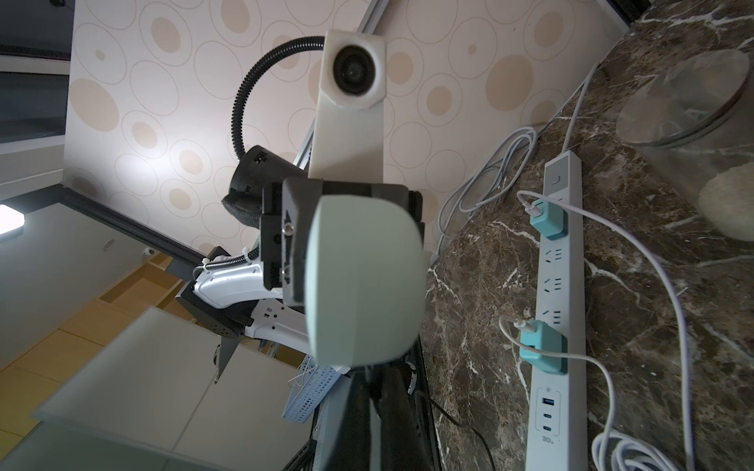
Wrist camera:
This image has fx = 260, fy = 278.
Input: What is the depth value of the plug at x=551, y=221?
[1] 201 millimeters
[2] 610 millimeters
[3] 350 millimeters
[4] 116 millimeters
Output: [3]
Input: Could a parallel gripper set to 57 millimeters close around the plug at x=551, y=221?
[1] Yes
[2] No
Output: [1]
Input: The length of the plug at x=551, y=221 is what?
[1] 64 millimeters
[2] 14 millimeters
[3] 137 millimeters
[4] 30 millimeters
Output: [1]
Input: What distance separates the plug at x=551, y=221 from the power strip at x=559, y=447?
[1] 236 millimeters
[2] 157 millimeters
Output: [1]
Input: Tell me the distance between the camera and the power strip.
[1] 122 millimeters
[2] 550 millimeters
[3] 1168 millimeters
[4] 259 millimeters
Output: [4]
